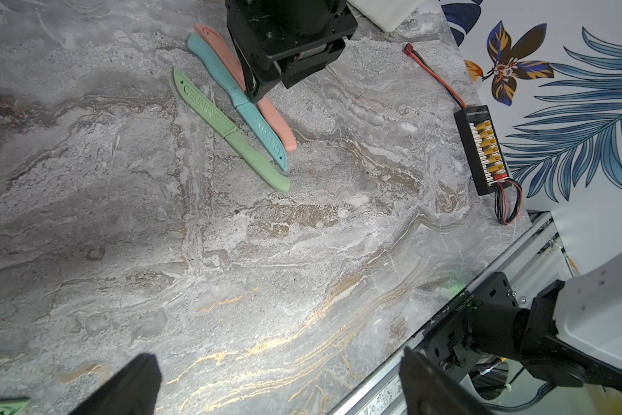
Is the teal knife located at (198,46) right of the gripper or left of it?
A. left
B. right

A

Current distance from fingertips to the green knife located at (208,111)?
A. 26.2cm
B. 111.7cm
C. 54.1cm
D. 230.5cm

A

Up or down in the image to point at the teal knife located at (198,46)?
A. up
B. down

A

The teal knife located at (198,46) — how far ahead of the fingertips along the approach axis?
A. 28.0cm
B. 53.6cm
C. 102.7cm

A

